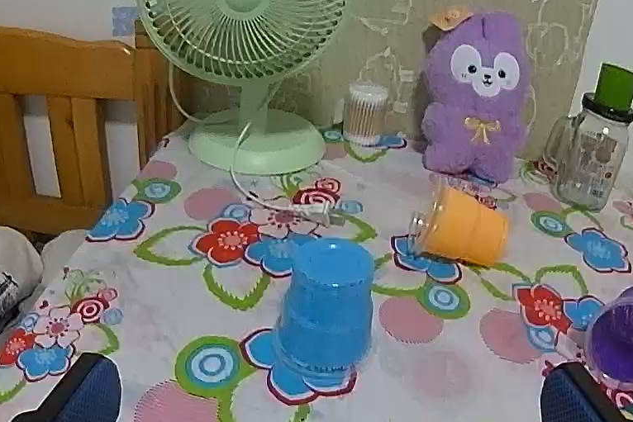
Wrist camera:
Question: Suppose the purple plush toy at (476, 69) and the blue cup at (324, 330) traded spots. Would the purple plush toy at (476, 69) then be farther from the camera than the blue cup at (324, 330)?
Answer: no

Question: So that the arms' paths don't cross, which object should the left-hand arm in the image handle, the purple plush toy at (476, 69) or the blue cup at (324, 330)?
Answer: the blue cup

Question: From the camera's view, a person staring at the purple plush toy at (476, 69) hears 'look at the blue cup at (324, 330)'. Which way do they turn, right or left?
Answer: left

